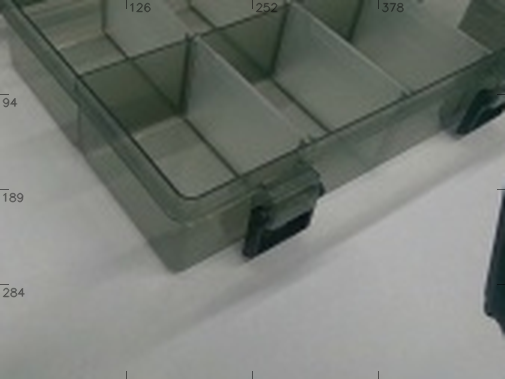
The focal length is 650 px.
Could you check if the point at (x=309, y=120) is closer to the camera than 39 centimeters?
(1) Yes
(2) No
(1)
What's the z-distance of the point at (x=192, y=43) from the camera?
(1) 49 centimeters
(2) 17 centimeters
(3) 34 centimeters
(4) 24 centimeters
(4)
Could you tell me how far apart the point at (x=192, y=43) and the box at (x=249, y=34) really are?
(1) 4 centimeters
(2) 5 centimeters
(1)
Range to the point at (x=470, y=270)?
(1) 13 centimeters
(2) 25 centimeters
(2)
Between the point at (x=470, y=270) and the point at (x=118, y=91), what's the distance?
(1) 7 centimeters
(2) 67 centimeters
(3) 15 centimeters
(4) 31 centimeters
(3)
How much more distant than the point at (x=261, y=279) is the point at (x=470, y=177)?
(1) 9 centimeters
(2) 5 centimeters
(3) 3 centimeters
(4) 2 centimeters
(2)
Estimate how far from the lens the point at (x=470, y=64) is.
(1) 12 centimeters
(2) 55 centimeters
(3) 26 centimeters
(3)
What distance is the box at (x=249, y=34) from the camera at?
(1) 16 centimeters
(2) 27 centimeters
(2)
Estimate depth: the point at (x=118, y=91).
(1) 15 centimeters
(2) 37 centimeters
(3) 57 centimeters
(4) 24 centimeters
(4)
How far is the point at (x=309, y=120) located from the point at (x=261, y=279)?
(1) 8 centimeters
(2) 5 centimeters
(1)
